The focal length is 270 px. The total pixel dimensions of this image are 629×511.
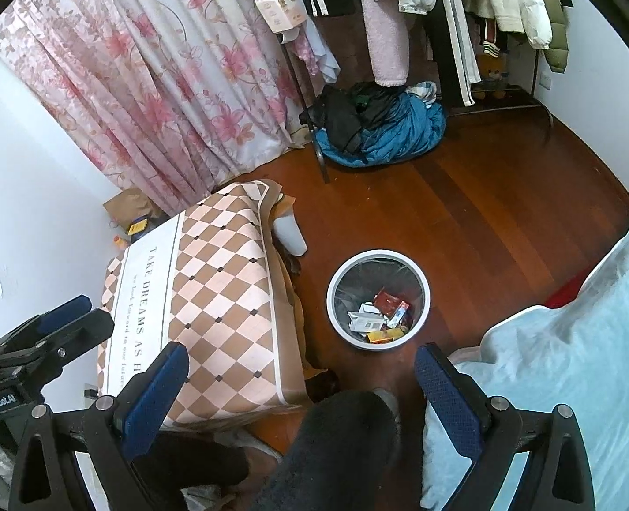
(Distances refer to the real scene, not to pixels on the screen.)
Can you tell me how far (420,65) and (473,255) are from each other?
1044 millimetres

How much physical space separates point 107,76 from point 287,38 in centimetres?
70.8

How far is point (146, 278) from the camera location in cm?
63.7

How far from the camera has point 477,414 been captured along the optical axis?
0.06 m

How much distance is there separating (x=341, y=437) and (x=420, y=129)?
111.0 cm

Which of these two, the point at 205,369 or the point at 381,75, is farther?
the point at 381,75

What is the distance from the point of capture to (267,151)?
1375mm

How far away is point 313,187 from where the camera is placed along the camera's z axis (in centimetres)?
122.7

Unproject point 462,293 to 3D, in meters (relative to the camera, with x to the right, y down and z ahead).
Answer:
(0.490, 0.120, 0.804)

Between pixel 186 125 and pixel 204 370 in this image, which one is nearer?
pixel 204 370

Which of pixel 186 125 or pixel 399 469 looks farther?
pixel 186 125

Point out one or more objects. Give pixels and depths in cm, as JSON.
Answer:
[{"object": "checkered cloth", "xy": [214, 298], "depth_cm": 53.5}]

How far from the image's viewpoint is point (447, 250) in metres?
0.89

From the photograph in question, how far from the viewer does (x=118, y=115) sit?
767 millimetres

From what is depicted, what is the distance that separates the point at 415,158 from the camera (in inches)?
45.11

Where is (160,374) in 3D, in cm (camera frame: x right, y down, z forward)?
(-5.7, 4.4, 8.3)

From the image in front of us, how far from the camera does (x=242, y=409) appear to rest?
412 mm

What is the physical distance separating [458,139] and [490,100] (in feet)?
1.73
